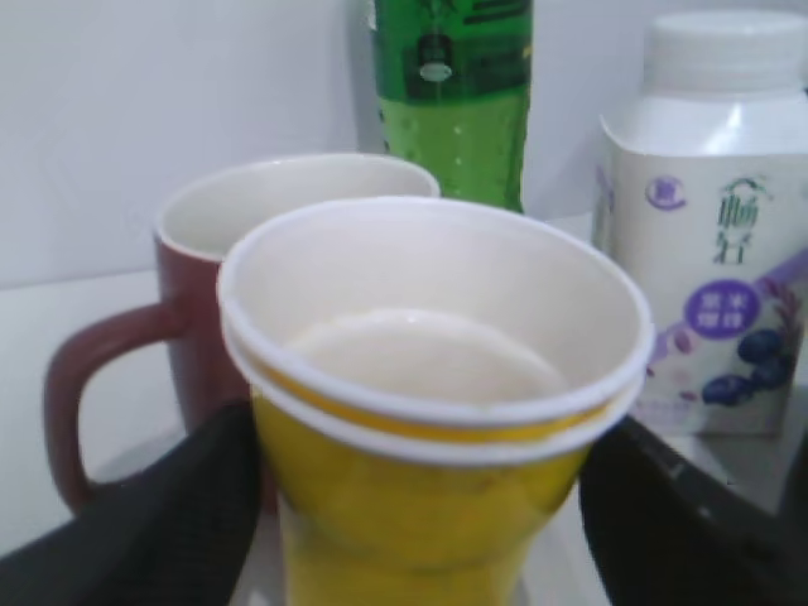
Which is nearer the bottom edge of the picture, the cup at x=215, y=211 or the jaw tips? The jaw tips are nearer the bottom of the picture than the cup at x=215, y=211.
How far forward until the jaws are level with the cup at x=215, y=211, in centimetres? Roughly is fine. About 8 centimetres along the axis.
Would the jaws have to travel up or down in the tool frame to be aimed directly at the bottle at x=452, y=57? Shift up.
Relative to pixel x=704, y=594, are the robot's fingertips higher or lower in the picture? The robot's fingertips are higher in the picture.
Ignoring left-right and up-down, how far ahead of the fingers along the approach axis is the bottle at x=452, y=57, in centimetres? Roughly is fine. Still 12 centimetres.
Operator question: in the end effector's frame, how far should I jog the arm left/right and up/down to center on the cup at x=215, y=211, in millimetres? You'd move 59 millimetres left and 26 millimetres up.
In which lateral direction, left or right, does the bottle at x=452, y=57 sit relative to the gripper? The bottle at x=452, y=57? right.
